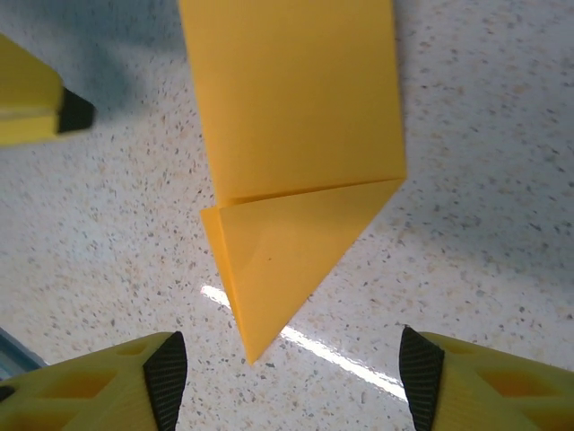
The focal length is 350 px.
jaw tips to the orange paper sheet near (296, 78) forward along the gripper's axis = 11.0 centimetres
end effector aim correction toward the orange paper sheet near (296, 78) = 0.2 centimetres to the right / 5.8 centimetres up
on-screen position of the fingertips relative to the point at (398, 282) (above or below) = below
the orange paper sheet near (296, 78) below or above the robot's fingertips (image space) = above
